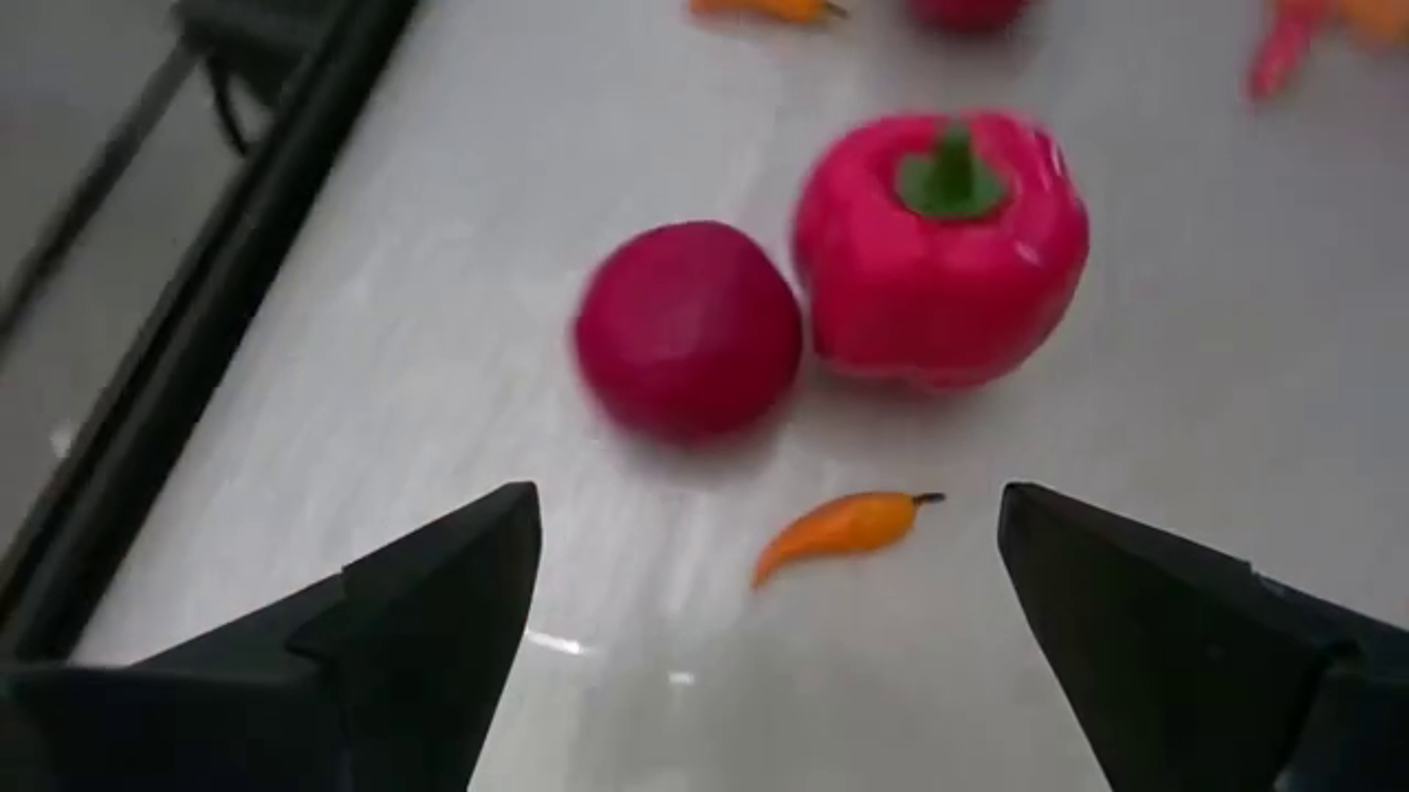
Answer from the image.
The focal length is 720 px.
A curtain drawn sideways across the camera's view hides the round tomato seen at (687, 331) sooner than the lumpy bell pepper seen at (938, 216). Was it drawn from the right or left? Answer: left
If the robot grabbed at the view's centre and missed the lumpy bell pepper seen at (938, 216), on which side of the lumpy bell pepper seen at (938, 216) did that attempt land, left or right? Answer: left
